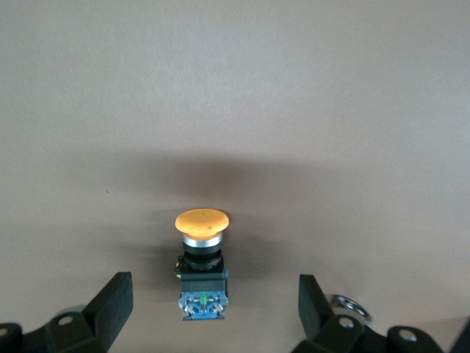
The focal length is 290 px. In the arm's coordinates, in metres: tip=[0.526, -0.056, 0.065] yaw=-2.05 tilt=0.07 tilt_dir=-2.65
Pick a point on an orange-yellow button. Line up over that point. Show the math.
Orange-yellow button: at (201, 223)
Where the gripper would land: (218, 250)
Gap right in the picture ≈ -0.011 m
Gap up in the picture ≈ 0.021 m
Picture right, in the arm's axes = (cos(yaw), sin(yaw)) = (cos(-2.05), sin(-2.05)) = (-0.461, -0.887)
Picture up, in the arm's axes = (-sin(yaw), cos(yaw)) = (0.887, -0.461)
Move = gap right · picture right + gap up · picture up = -0.011 · (-0.461, -0.887) + 0.021 · (0.887, -0.461) = (0.024, 0.000) m
Target = tip + move = (0.526, -0.056) + (0.024, 0.000) = (0.550, -0.056) m
Distance to move = √(0.024² + 0.000²) = 0.024 m
Already lined up (within 0.02 m)? 0.024 ≥ 0.02, so no
